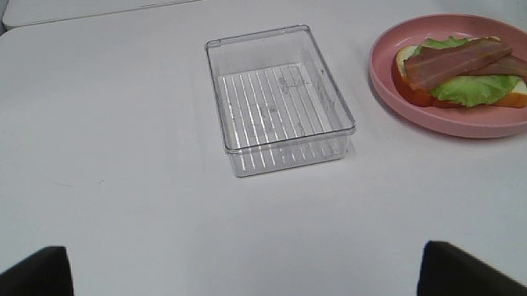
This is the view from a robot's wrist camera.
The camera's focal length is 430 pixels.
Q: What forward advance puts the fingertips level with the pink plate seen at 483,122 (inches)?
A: 13.9 in.
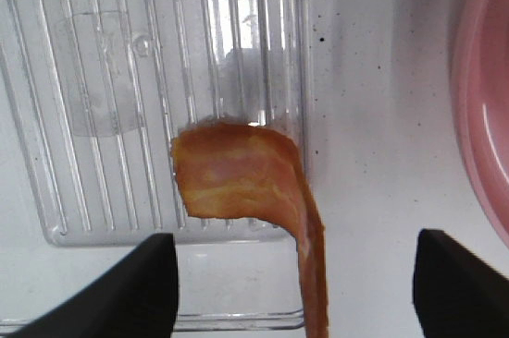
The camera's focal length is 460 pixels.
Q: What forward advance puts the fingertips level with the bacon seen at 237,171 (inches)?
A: 3.2 in.
